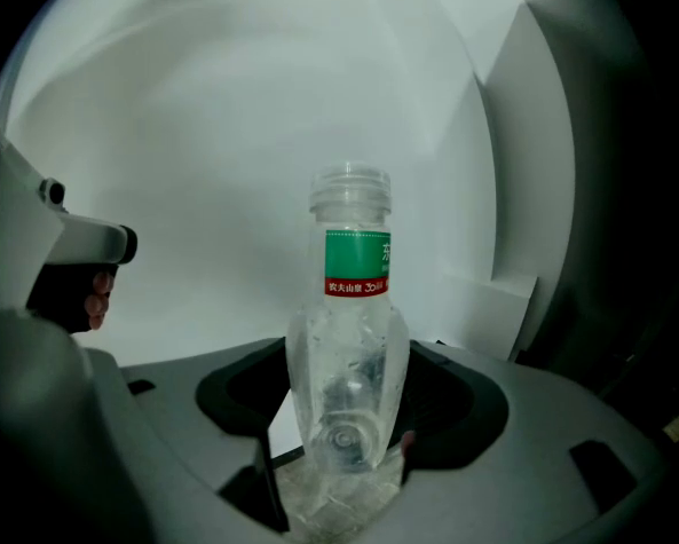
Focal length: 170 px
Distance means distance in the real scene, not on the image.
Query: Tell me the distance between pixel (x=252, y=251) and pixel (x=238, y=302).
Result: 81 mm
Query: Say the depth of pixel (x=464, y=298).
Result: 415 mm
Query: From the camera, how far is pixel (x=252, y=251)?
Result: 231 mm
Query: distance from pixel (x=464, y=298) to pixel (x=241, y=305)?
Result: 523 mm
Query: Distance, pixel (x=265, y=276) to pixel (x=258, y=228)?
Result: 71 mm
